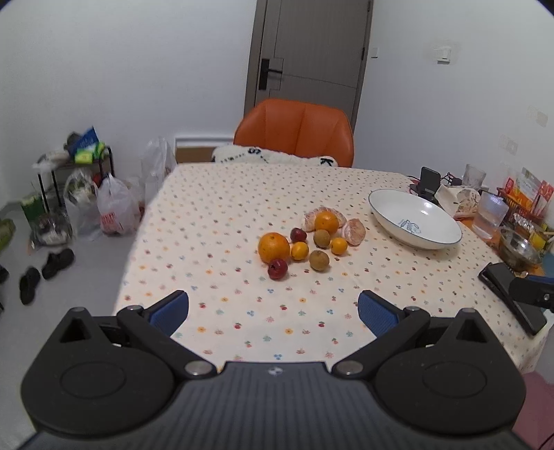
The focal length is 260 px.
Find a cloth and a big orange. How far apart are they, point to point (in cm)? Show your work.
Cloth: at (229, 153), depth ≈ 92.1 cm
Big orange: at (274, 245), depth ≈ 32.0 cm
Gap in the image plane ≈ 34.9 cm
Depth gap = 92.1 - 32.0 = 60.1 cm
Straight-line distance = sqrt(gap in the image plane^2 + depth gap^2) = sqrt(34.9^2 + 60.1^2) = 69.5 cm
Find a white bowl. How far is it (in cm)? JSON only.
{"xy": [412, 219], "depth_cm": 48.8}
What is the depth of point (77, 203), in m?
1.25
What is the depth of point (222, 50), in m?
1.40
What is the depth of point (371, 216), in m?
0.49
